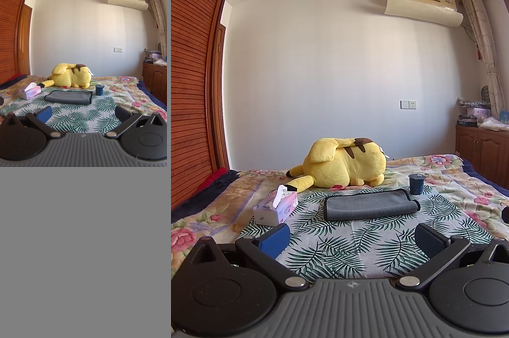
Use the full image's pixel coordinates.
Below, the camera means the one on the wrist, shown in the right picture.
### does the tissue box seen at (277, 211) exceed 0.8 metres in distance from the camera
No.

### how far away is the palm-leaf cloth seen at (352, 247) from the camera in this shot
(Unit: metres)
0.398 metres.

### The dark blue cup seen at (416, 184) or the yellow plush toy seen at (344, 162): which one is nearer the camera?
The dark blue cup.

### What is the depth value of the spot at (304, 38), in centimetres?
151.8 centimetres.

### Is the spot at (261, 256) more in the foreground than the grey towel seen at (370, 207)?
Yes.

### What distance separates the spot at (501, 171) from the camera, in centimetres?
110.8 centimetres.

